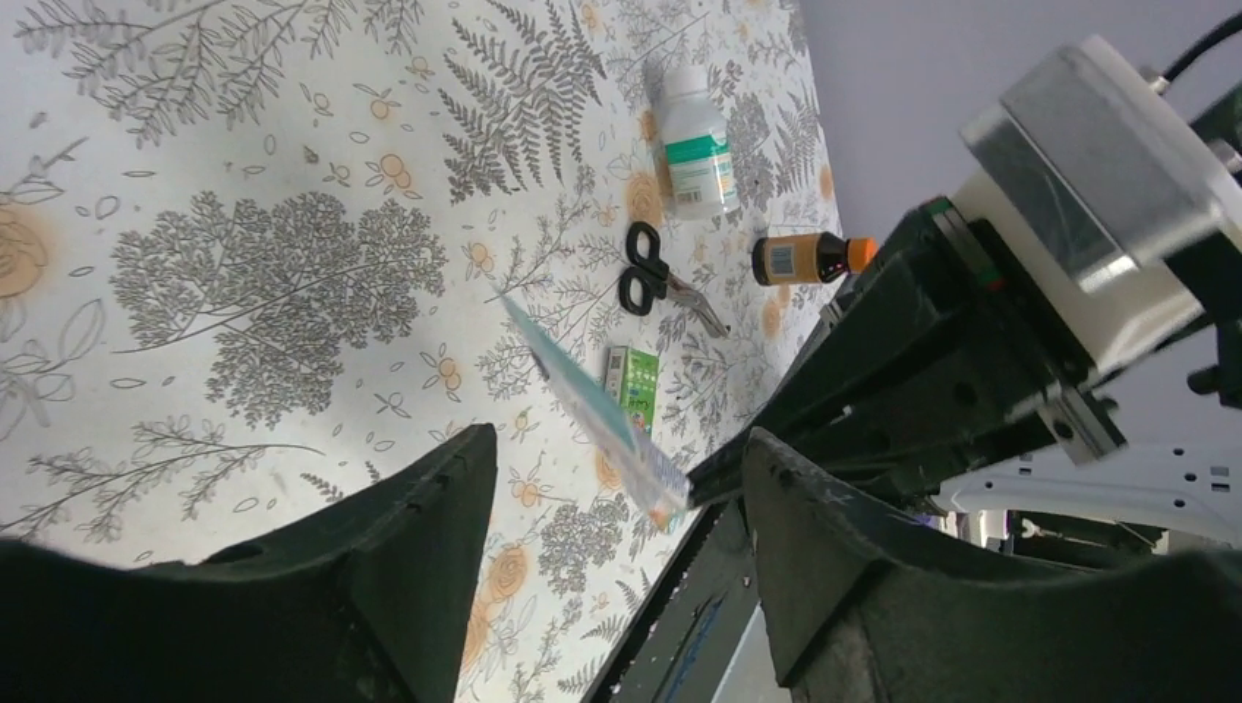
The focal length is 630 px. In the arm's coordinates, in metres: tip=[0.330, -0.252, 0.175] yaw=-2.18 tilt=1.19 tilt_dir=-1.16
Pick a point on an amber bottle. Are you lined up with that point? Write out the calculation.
Amber bottle: pixel (798, 259)
Going straight down, the gripper lands at: (289, 414)
Error right in the picture ~ 0.406 m
Error up in the picture ~ 0.121 m
Picture right, in the arm's axes = (cos(yaw), sin(yaw)) = (cos(-2.18), sin(-2.18)) = (-0.572, -0.820)
Picture up, in the arm's axes = (-sin(yaw), cos(yaw)) = (0.820, -0.572)
Move = error right * picture right + error up * picture up = 0.406 * (-0.572, -0.820) + 0.121 * (0.820, -0.572) = (-0.133, -0.402) m
Goal = tip + move = (0.330, -0.252) + (-0.133, -0.402) = (0.197, -0.654) m
Distance to move = sqrt((-0.133)**2 + (-0.402)**2) = 0.423 m
Lined up (within 0.02 m)? 0.423 >= 0.02, so no
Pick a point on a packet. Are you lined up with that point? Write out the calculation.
Packet: pixel (586, 400)
Going straight down, the gripper lands at: (289, 414)
Error right in the picture ~ 0.021 m
Error up in the picture ~ 0.008 m
Picture right, in the arm's axes = (cos(yaw), sin(yaw)) = (cos(-2.18), sin(-2.18)) = (-0.572, -0.820)
Picture up, in the arm's axes = (-sin(yaw), cos(yaw)) = (0.820, -0.572)
Move = error right * picture right + error up * picture up = 0.021 * (-0.572, -0.820) + 0.008 * (0.820, -0.572) = (-0.005, -0.022) m
Goal = tip + move = (0.330, -0.252) + (-0.005, -0.022) = (0.325, -0.274) m
Distance to move = sqrt((-0.005)**2 + (-0.022)**2) = 0.023 m
Lined up (within 0.02 m)? 0.023 >= 0.02, so no
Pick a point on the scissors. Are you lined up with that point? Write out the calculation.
Scissors: pixel (659, 280)
Going straight down, the gripper lands at: (289, 414)
Error right in the picture ~ 0.249 m
Error up in the picture ~ 0.086 m
Picture right, in the arm's axes = (cos(yaw), sin(yaw)) = (cos(-2.18), sin(-2.18)) = (-0.572, -0.820)
Picture up, in the arm's axes = (-sin(yaw), cos(yaw)) = (0.820, -0.572)
Move = error right * picture right + error up * picture up = 0.249 * (-0.572, -0.820) + 0.086 * (0.820, -0.572) = (-0.072, -0.253) m
Goal = tip + move = (0.330, -0.252) + (-0.072, -0.253) = (0.258, -0.505) m
Distance to move = sqrt((-0.072)**2 + (-0.253)**2) = 0.263 m
Lined up (within 0.02 m)? 0.263 >= 0.02, so no
